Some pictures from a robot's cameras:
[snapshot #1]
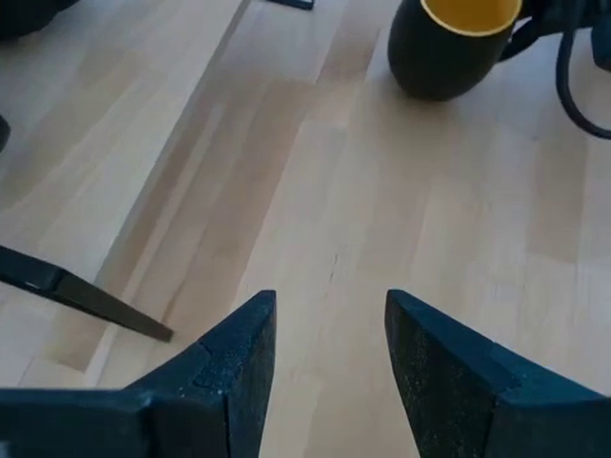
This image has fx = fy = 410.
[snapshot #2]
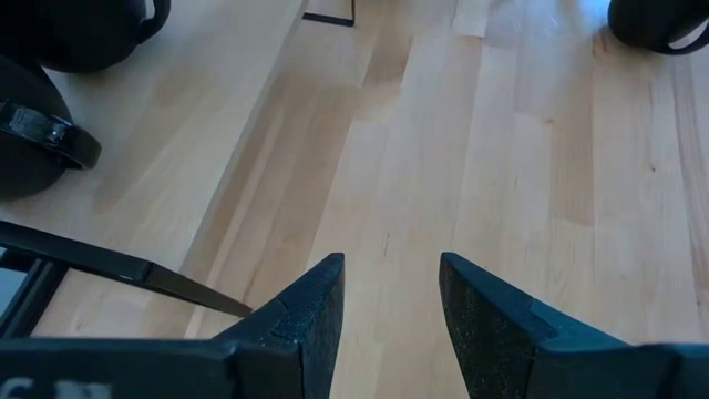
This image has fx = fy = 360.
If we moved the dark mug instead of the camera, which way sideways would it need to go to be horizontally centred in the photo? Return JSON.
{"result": "right"}
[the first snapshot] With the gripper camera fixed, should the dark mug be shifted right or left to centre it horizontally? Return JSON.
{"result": "left"}
